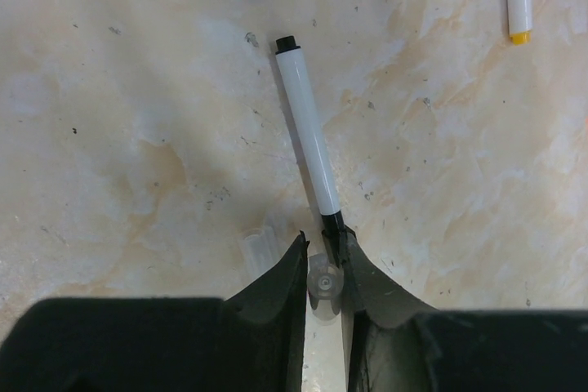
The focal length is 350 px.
- TCP to the yellow cap at <523, 37> along tool axis: 8.7 centimeters
- the yellow cap at <523, 37> horizontal offset from tool tip: right 9.5 centimeters
- the black cap at <287, 45> side relative to gripper (left/right): left
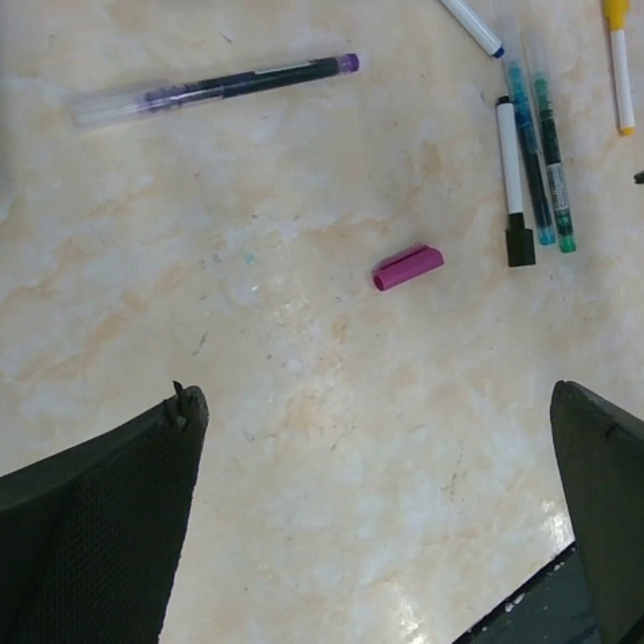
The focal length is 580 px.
- TCP to the green pen at <552, 157> along tool axis: 24.1 centimeters
- the green pen at <552, 157> horizontal offset from tool tip: right 10.9 centimeters
- the black cap at <521, 238> side relative to gripper (left/right): right
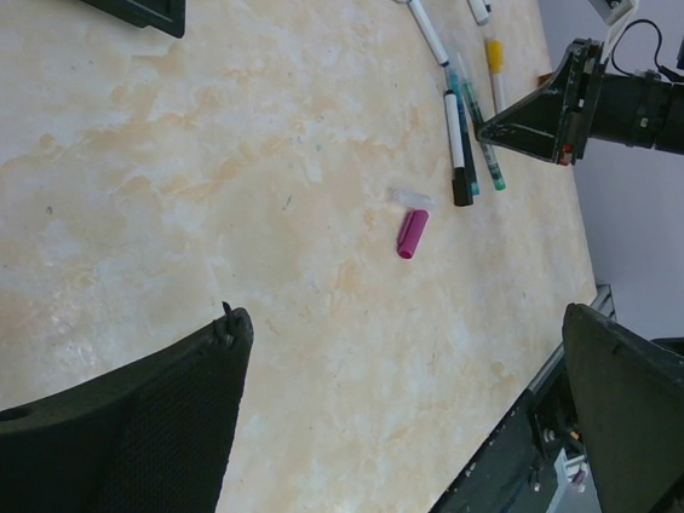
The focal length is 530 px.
- TCP to the magenta cap at <411, 234> along tool axis: 17.2 centimeters
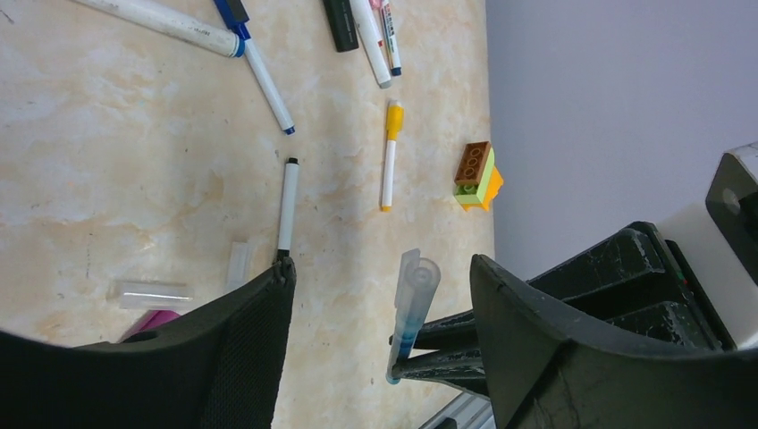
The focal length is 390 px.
- TCP to the yellow cap at <396, 111> along tool axis: 24.9 centimeters
